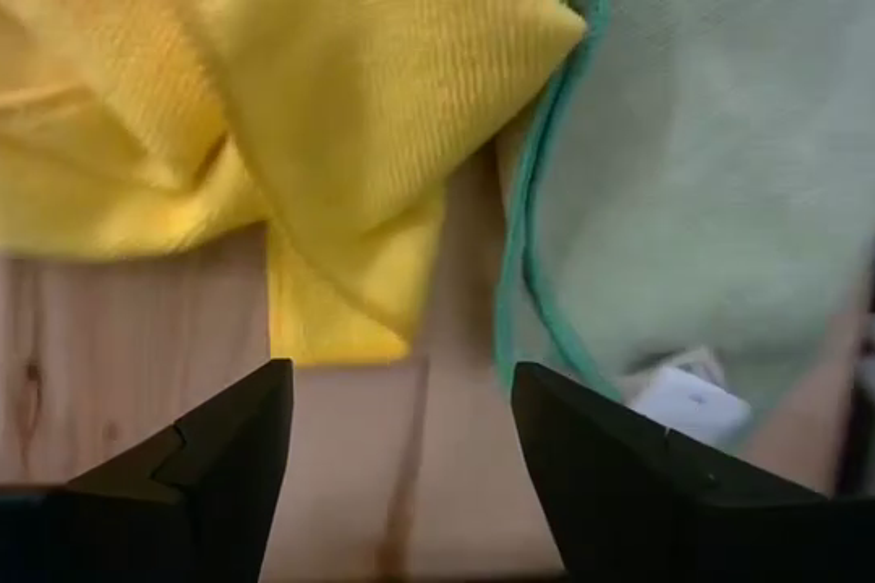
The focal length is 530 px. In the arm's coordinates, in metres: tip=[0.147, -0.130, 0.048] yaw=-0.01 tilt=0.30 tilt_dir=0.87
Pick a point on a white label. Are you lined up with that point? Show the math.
White label: pixel (678, 397)
Spot straight below the gripper: (368, 342)
Error right in the image ≈ 0.106 m
Error up in the image ≈ -0.023 m
Image right, in the arm's axes = (cos(yaw), sin(yaw)) = (cos(-0.01), sin(-0.01)) = (1.000, -0.010)
Image up, in the arm's axes = (-sin(yaw), cos(yaw)) = (0.010, 1.000)
Move = error right · image right + error up · image up = 0.106 · (1.000, -0.010) + (-0.023) · (0.010, 1.000) = (0.106, -0.024) m
New position = tip + move = (0.147, -0.130) + (0.106, -0.024) = (0.253, -0.154) m
Length of the move = √(0.106² + (-0.024)²) = 0.109 m
Lined up (within 0.02 m)? 0.109 ≥ 0.02, so no
